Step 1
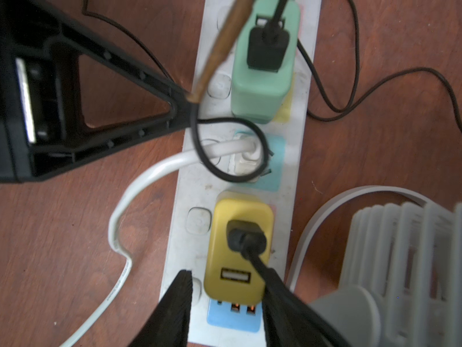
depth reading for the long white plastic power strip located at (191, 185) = 5.7 in
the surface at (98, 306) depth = 5.9 in
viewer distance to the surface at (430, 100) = 6.1 in
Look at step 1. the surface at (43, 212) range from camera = 6.0 in
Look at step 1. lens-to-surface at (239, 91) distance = 3.7 in
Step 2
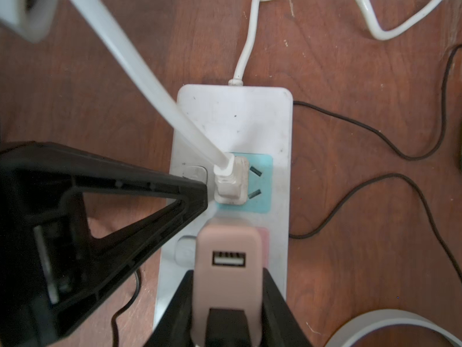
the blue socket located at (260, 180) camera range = 4.8 in
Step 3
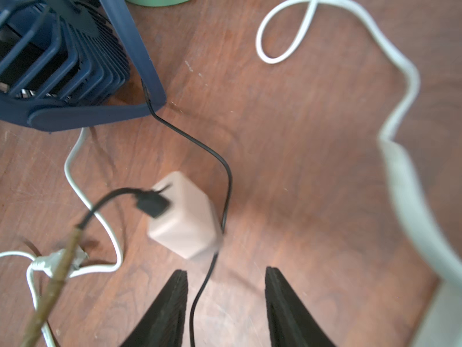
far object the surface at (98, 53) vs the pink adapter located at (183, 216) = The surface at (98, 53)
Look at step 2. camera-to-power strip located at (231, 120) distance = 5.0 in
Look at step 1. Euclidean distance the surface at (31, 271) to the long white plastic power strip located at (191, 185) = 5.6 in
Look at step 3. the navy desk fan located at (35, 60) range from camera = 4.4 in
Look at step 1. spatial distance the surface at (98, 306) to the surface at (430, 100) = 11.8 in
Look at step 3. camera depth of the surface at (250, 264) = 6.0 in
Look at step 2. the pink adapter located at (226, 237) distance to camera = 2.8 in
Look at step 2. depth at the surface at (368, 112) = 6.4 in
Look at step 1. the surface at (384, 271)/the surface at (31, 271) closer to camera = The surface at (384, 271)
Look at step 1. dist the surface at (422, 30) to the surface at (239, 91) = 7.0 in
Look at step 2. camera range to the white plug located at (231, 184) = 4.0 in
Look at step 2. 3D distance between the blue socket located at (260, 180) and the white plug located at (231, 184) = 1.1 in
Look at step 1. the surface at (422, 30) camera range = 6.1 in
